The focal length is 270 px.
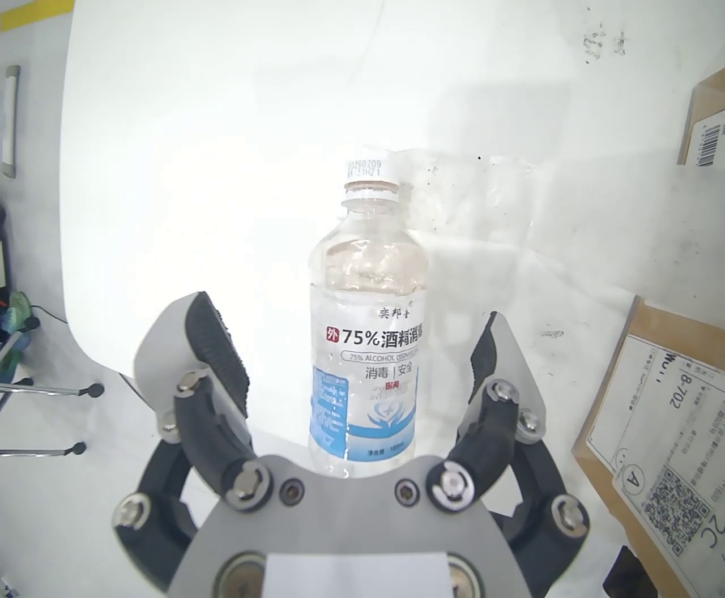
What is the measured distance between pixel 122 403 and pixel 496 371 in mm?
1573

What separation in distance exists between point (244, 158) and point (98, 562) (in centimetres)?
286.8

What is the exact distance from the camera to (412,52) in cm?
14.9

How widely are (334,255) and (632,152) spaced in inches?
6.80

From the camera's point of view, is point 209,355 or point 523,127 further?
point 523,127

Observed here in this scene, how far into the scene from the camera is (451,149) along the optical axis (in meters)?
0.156

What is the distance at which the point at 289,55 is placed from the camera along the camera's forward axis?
0.540 ft

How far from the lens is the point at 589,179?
142 mm

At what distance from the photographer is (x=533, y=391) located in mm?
89

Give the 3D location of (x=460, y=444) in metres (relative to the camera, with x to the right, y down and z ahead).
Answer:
(0.029, 0.039, 0.072)

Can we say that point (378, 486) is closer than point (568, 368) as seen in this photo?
Yes

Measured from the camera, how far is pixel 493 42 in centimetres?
13.9

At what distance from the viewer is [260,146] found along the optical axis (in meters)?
0.182

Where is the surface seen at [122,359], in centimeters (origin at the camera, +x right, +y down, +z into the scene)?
(-23.1, 5.8, 25.9)

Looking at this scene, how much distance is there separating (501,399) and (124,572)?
2.710m

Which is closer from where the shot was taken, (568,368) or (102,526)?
(568,368)

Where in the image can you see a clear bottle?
[367,340]

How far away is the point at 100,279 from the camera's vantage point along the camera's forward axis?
0.243 meters
